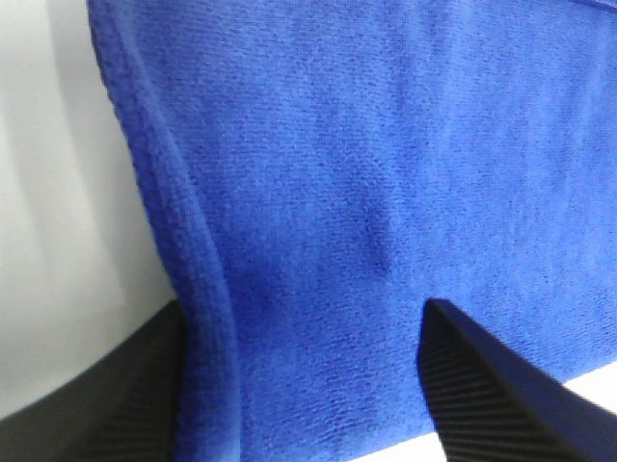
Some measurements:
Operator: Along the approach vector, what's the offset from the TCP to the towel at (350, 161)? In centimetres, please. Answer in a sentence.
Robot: In the gripper's forward direction, the gap from the tips to the towel measures 3.2 cm.
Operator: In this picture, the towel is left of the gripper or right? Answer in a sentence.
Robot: The towel lies to the gripper's right.
